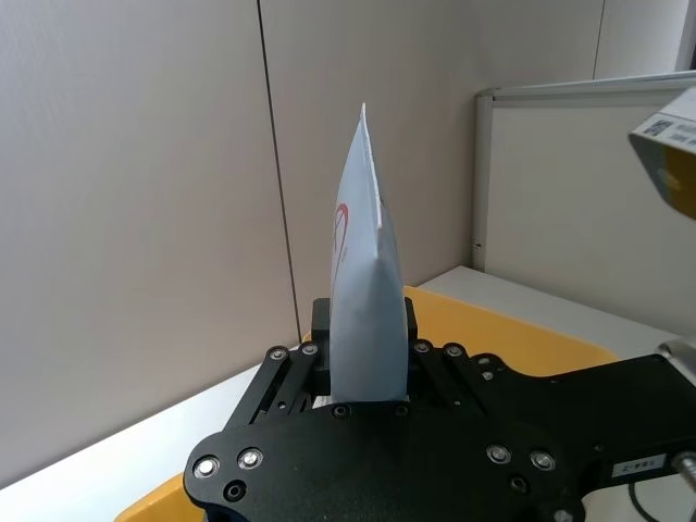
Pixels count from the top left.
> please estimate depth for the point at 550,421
168 millimeters
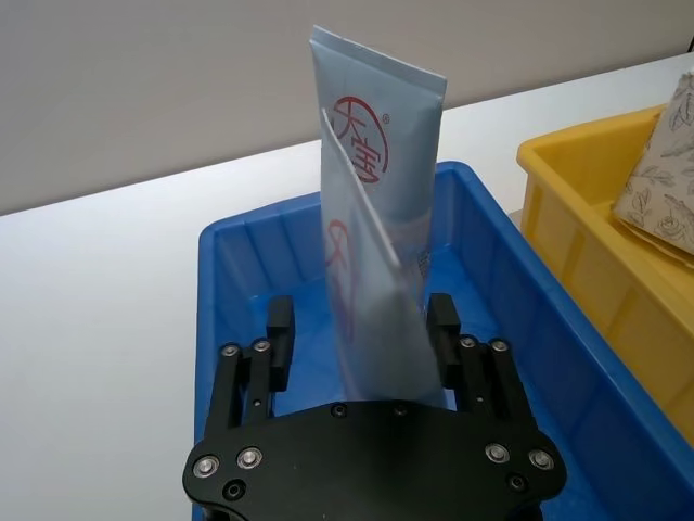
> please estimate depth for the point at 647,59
510 millimeters
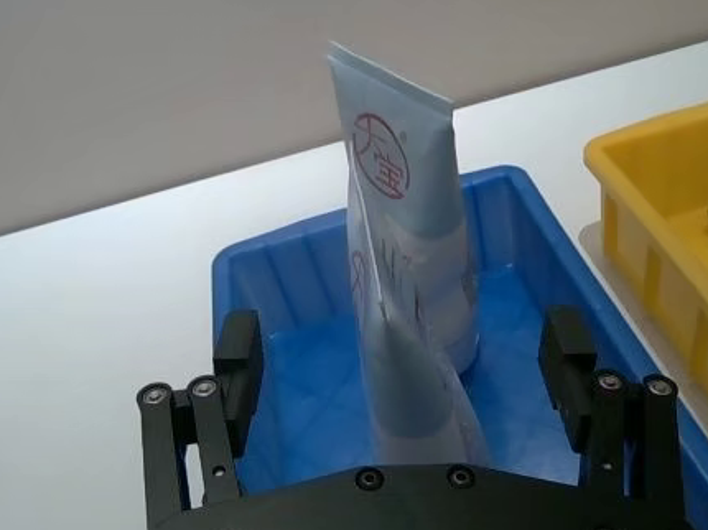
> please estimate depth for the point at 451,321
317 millimeters
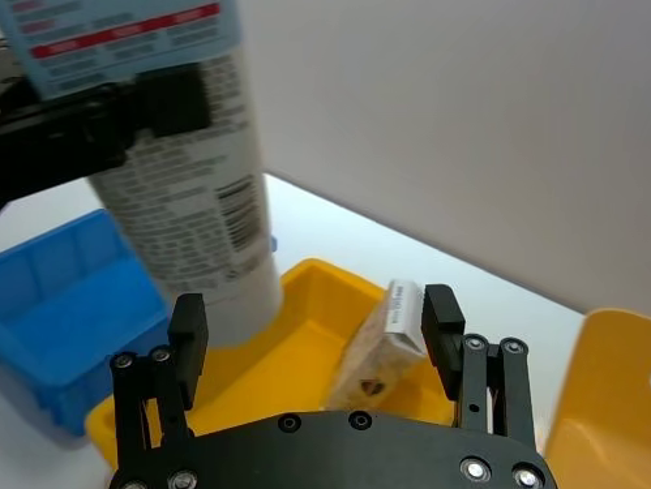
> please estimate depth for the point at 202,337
168 millimeters
